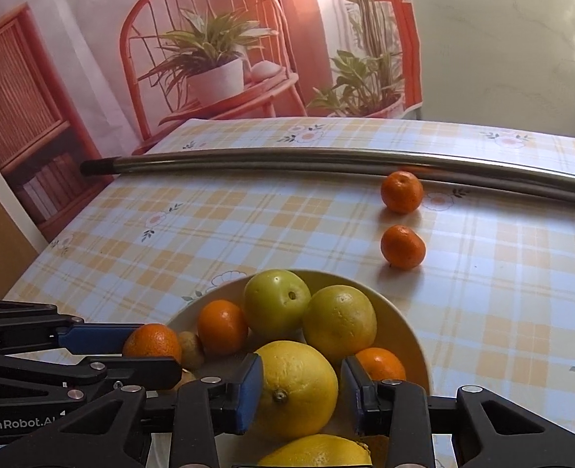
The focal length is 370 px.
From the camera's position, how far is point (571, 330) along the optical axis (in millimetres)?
192

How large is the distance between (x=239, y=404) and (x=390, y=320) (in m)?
0.146

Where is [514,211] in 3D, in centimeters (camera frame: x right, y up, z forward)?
(20.8, 2.6, 29.3)

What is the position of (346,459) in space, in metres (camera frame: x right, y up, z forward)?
(0.022, -0.086, 0.121)

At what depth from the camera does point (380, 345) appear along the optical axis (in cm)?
21.1

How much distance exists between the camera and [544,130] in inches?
44.96

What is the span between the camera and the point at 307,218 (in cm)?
35.8

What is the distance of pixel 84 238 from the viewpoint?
0.457m

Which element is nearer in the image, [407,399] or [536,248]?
[407,399]

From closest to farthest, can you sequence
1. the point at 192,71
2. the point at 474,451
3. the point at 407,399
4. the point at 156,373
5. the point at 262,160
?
the point at 474,451
the point at 407,399
the point at 156,373
the point at 262,160
the point at 192,71

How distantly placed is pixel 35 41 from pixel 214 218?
1.902 feet

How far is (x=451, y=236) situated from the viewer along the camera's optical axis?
0.954ft

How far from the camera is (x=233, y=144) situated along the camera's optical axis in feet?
1.781

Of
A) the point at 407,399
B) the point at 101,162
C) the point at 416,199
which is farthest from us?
the point at 101,162

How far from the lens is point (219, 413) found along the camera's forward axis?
87 mm

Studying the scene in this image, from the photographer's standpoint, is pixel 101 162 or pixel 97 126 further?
pixel 97 126

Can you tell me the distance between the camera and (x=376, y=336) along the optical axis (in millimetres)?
215

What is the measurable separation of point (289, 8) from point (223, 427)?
37.54 inches

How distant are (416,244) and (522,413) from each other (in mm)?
202

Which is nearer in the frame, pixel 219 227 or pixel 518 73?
pixel 219 227

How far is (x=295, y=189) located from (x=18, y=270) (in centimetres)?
115.8

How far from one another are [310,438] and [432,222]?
0.760 feet

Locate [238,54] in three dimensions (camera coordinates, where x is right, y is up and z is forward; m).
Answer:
(-0.119, 0.430, 0.796)
